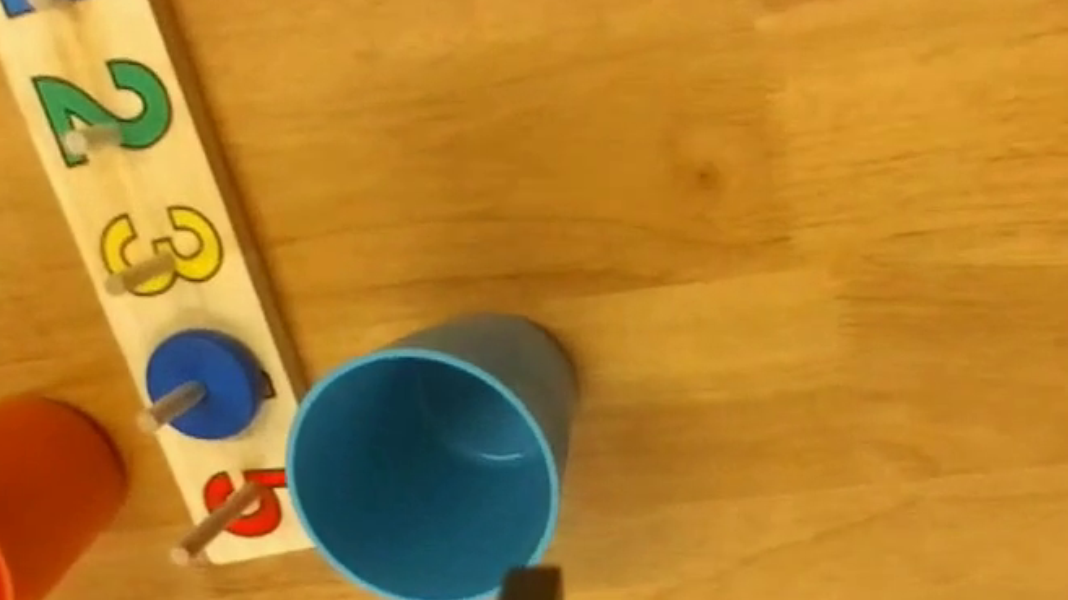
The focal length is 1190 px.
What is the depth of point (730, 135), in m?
0.37
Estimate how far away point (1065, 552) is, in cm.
40.9
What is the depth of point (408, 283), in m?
0.40
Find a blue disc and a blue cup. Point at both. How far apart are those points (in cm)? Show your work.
Blue disc: at (200, 356), depth ≈ 39.1 cm
Blue cup: at (425, 459), depth ≈ 40.3 cm
Gap in the image plane ≈ 7.8 cm
Depth gap = 40.3 - 39.1 = 1.2 cm
Total distance = √(gap in the image plane² + depth gap²) = √(7.8² + 1.2²) = 7.9 cm
